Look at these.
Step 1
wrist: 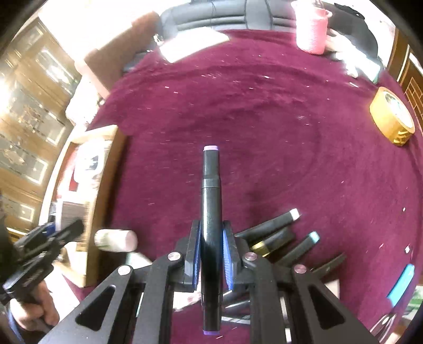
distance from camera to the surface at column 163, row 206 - 8.7in
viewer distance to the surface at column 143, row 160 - 10.2in
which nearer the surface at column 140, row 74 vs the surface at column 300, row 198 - the surface at column 300, row 198
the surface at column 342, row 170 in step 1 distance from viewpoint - 6.6in
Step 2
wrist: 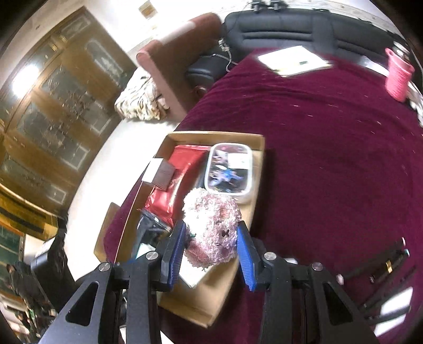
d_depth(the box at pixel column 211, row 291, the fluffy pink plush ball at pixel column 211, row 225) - 3.9in
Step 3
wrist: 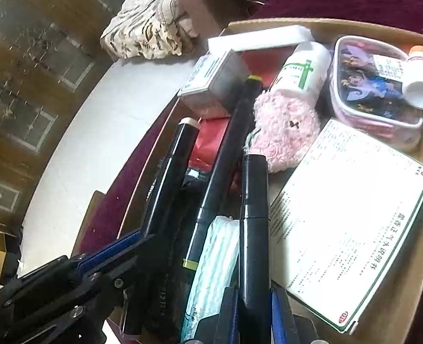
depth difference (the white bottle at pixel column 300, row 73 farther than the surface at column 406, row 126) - 1.3in
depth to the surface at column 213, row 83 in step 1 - 11.1in
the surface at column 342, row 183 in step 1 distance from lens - 6.4in
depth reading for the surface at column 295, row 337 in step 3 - 2.8in
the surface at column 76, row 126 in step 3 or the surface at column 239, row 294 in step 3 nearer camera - the surface at column 239, row 294 in step 3
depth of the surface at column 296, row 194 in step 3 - 5.3in
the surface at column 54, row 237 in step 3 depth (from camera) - 72.2in
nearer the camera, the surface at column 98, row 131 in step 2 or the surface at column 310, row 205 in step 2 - the surface at column 310, row 205 in step 2
